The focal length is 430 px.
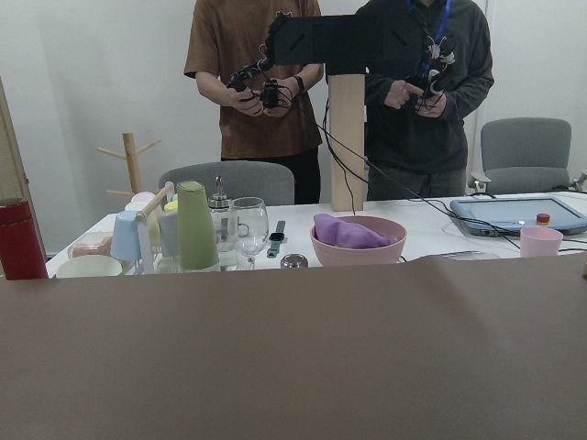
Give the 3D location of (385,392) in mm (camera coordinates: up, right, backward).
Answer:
(-172, 92, -430)

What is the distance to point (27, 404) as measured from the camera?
43.6 centimetres

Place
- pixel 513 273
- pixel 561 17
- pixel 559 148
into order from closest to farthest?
pixel 513 273, pixel 559 148, pixel 561 17

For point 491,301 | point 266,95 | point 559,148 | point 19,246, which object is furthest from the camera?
point 559,148

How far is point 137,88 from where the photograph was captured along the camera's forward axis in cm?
241.2

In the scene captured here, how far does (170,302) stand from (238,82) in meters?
0.945

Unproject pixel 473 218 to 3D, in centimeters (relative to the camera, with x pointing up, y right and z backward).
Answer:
(1.0, 46.4, -110.3)

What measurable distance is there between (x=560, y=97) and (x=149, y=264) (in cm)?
265.2

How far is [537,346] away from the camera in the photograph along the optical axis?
1.606 feet

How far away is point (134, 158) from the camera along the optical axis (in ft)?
3.429

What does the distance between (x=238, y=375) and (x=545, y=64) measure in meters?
2.722

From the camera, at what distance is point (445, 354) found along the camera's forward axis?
483mm

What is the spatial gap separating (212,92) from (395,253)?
101.2cm

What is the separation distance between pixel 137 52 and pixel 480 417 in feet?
8.133

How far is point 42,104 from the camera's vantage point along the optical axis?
2395mm

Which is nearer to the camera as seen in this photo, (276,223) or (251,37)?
(276,223)

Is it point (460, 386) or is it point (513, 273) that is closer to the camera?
point (460, 386)

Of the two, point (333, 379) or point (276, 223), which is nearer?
point (333, 379)

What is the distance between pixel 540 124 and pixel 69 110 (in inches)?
99.93

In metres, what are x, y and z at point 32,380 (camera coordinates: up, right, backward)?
(-0.176, -0.290, -0.471)

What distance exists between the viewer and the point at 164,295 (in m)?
0.640

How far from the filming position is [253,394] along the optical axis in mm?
437

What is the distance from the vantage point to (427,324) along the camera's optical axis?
1.773ft
